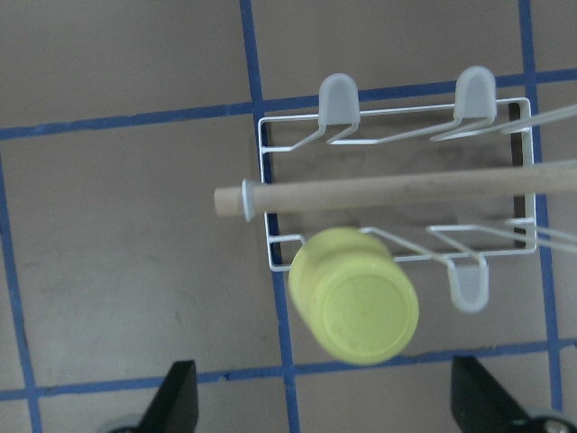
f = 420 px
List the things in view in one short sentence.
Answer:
I can see a wire rack, a pale rod, a rounded green object, a tiled surface with blue lines, and dark gripper tips.
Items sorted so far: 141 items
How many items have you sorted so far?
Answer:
I have sorted 141 items so far.
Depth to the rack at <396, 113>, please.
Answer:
14.2 inches
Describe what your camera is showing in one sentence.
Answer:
A rounded green object and a long pale rod are at a white wire rack, against grey tiles with blue lines between them.
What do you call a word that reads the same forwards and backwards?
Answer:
A palindrome
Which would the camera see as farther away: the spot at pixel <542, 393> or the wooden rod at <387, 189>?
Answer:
The spot at pixel <542, 393>
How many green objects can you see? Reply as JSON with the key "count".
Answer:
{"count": 1}
